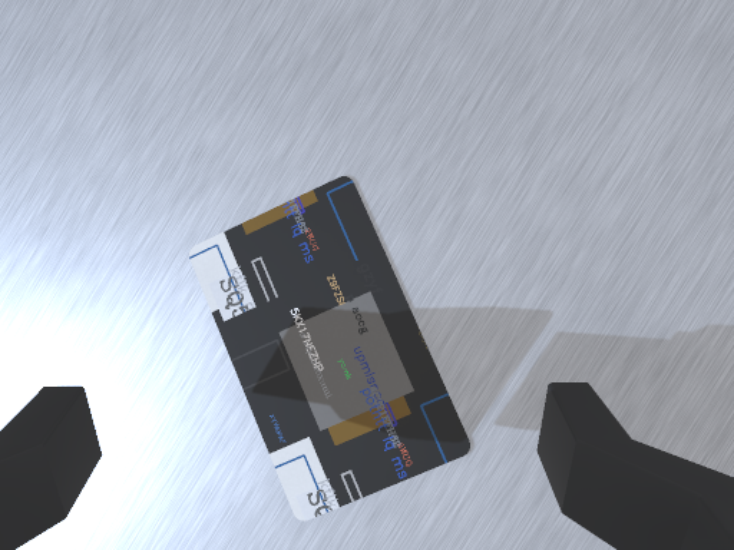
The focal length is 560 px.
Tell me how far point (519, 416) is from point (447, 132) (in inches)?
3.22

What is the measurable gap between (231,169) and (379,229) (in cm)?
4.8

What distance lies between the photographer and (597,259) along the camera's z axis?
0.154 metres

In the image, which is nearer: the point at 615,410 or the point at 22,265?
the point at 615,410

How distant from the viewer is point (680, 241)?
0.496 feet

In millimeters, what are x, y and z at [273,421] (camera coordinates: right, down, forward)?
(-27, 42, 162)

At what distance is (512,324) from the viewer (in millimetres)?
156

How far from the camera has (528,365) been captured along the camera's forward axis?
0.154m

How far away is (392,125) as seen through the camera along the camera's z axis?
0.163 m

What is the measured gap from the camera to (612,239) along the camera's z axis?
0.153 m

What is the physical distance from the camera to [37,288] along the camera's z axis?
0.174 meters

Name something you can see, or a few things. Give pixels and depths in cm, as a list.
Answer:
- card (327, 350): 16.1 cm

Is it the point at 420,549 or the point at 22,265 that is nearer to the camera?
the point at 420,549

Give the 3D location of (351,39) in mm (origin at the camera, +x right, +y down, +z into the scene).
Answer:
(-4, -70, 166)

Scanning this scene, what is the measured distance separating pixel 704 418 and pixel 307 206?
0.122m

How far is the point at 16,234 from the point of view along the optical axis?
0.578ft

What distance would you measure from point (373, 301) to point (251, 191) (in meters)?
0.049
